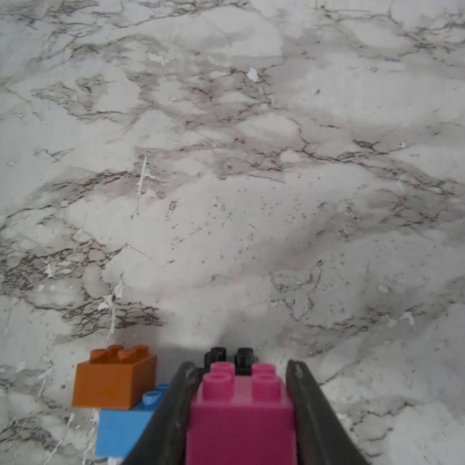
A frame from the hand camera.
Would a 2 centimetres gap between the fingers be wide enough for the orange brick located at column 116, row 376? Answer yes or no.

No.

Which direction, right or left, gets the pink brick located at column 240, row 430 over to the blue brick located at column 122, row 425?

Left.

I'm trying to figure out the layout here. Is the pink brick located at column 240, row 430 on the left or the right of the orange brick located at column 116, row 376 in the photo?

Right.

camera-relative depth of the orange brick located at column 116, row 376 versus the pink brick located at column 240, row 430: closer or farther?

Farther.

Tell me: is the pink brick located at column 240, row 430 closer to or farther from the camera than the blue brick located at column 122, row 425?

Closer.

